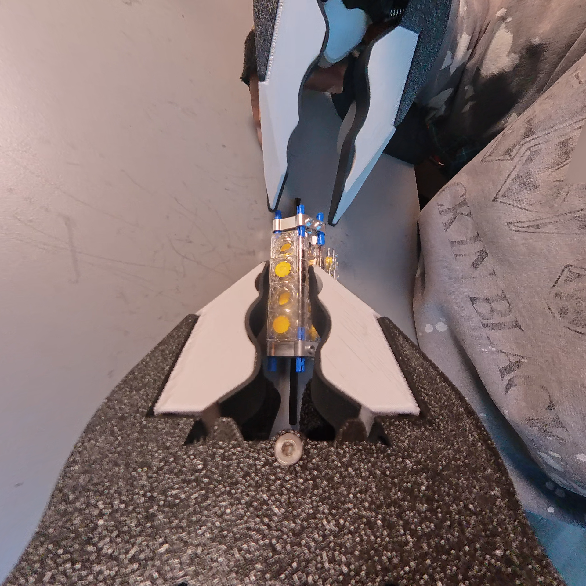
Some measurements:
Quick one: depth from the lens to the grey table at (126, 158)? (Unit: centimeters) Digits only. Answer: 12.9
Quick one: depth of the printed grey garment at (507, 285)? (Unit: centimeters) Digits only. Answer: 20.2
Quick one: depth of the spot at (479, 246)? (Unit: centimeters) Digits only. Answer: 22.2
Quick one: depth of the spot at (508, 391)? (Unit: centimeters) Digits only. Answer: 19.1
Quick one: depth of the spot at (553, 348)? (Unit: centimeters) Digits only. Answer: 17.6
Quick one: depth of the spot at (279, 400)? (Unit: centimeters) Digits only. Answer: 14.6
